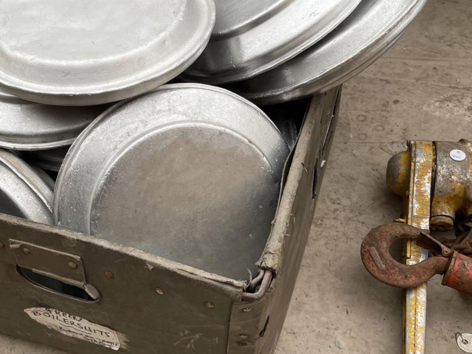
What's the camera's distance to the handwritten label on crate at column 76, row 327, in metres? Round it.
About 0.95 meters
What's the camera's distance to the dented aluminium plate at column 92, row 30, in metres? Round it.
About 0.90 meters
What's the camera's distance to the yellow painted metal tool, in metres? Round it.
About 0.99 meters
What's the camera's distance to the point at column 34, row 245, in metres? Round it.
About 0.82 meters
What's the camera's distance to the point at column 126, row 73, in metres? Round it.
About 0.86 meters
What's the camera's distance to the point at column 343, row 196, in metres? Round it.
About 1.19 meters
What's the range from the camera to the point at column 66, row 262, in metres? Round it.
About 0.82 meters
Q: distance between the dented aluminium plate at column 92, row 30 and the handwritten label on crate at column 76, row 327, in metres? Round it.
About 0.32 meters
